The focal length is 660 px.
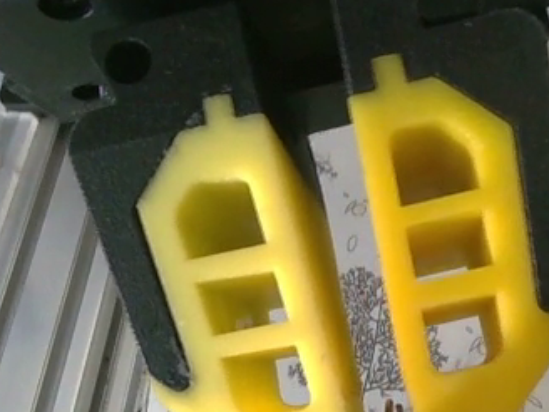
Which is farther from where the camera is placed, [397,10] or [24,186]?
[24,186]

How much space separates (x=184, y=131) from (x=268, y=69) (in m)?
0.022

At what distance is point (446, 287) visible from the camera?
8.5 centimetres

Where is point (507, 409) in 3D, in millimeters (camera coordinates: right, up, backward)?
(33, -29, -87)

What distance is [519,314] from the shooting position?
0.277ft

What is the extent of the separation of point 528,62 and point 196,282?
53 millimetres

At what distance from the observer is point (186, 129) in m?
0.090

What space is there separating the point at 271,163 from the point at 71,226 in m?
0.249

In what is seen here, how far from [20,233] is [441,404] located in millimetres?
274

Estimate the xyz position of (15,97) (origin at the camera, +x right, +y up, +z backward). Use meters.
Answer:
(-0.128, 0.053, -0.355)

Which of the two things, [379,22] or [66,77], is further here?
[66,77]

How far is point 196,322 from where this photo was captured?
92 millimetres

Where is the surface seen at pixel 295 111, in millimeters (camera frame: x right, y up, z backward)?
(4, 17, -124)

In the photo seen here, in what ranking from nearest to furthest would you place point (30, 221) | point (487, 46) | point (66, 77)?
point (487, 46) → point (66, 77) → point (30, 221)

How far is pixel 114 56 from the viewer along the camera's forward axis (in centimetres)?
9.7

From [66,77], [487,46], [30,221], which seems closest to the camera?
[487,46]

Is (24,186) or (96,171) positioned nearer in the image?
(96,171)

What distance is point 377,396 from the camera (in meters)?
0.246

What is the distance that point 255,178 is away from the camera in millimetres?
88

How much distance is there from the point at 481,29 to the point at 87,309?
0.818 ft

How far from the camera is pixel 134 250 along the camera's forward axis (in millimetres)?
91

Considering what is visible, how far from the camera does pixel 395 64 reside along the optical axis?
0.084 metres
